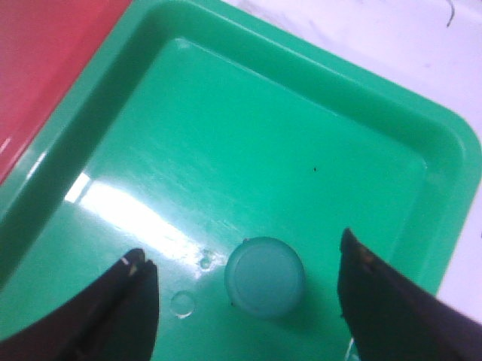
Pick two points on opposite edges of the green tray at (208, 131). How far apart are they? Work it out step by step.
Physical size: about 28.3 cm
Edge pixels: (22, 157), (463, 218)
Apparent size = sqrt((463 - 22)^2 + (218 - 157)^2) = 445 px
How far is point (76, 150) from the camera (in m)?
0.255
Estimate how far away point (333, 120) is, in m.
0.284
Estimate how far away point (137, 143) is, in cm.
27.2
